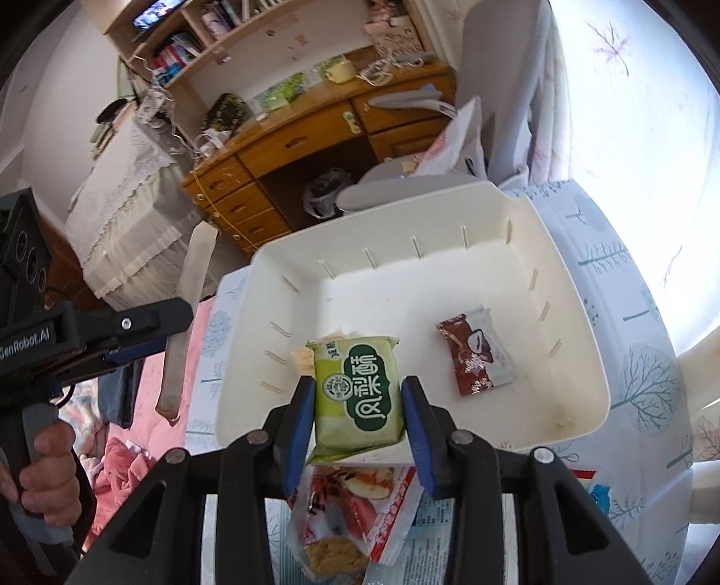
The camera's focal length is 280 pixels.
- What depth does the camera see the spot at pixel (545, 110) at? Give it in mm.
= 339
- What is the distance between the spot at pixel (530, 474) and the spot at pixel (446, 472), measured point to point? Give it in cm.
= 2.5
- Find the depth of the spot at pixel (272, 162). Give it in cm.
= 98.3
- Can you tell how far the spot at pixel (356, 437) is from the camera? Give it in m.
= 0.102
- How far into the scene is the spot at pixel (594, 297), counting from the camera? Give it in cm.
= 22.7
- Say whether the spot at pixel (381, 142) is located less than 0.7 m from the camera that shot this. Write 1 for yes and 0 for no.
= 0
